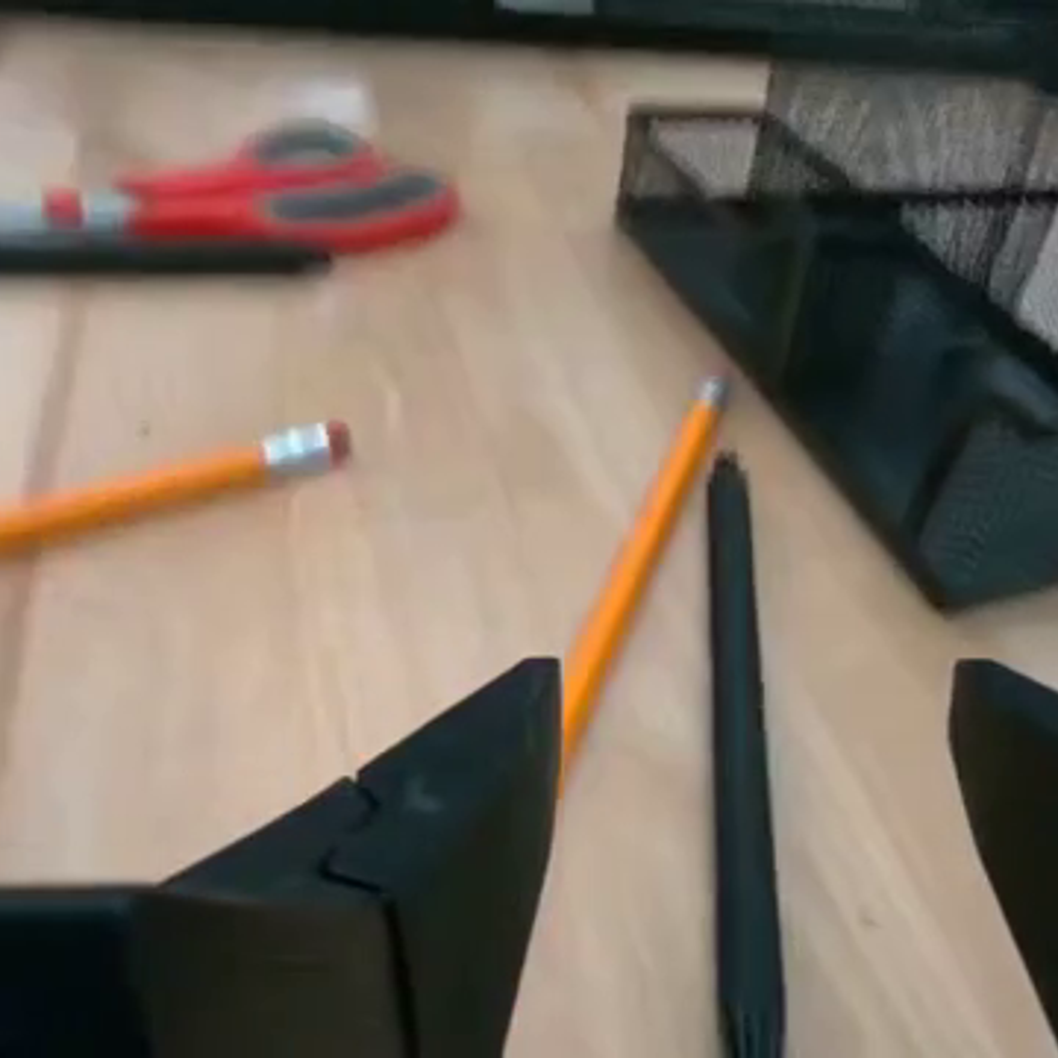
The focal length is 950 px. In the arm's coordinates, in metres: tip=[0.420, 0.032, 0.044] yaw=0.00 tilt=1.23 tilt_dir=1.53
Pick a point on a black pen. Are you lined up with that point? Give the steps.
Black pen: pixel (742, 733)
Going straight down, the gripper lands at: (685, 943)
Offset right in the image ≈ 0.011 m
Offset up in the image ≈ 0.038 m
Image right, in the arm's axes = (cos(yaw), sin(yaw)) = (cos(0.00), sin(0.00)) = (1.000, 0.000)
Image up, in the arm's axes = (-sin(yaw), cos(yaw)) = (0.000, 1.000)
Move = offset right × image right + offset up × image up = 0.011 × (1.000, 0.000) + 0.038 × (0.000, 1.000) = (0.011, 0.038) m
New position = tip + move = (0.420, 0.032) + (0.011, 0.038) = (0.431, 0.070) m
Length of the move = √(0.011² + 0.038²) = 0.040 m
Lined up (within 0.02 m)? 0.040 ≥ 0.02, so no
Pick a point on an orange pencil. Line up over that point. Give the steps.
Orange pencil: pixel (636, 574)
Going straight down, the gripper lands at: (685, 943)
Offset right in the image ≈ -0.010 m
Offset up in the image ≈ 0.078 m
Image right, in the arm's axes = (cos(yaw), sin(yaw)) = (cos(0.00), sin(0.00)) = (1.000, 0.000)
Image up, in the arm's axes = (-sin(yaw), cos(yaw)) = (0.000, 1.000)
Move = offset right × image right + offset up × image up = -0.010 × (1.000, 0.000) + 0.078 × (0.000, 1.000) = (-0.010, 0.078) m
New position = tip + move = (0.420, 0.032) + (-0.010, 0.078) = (0.410, 0.110) m
Length of the move = √((-0.010)² + 0.078²) = 0.079 m
Already lined up (within 0.02 m)? 0.079 ≥ 0.02, so no
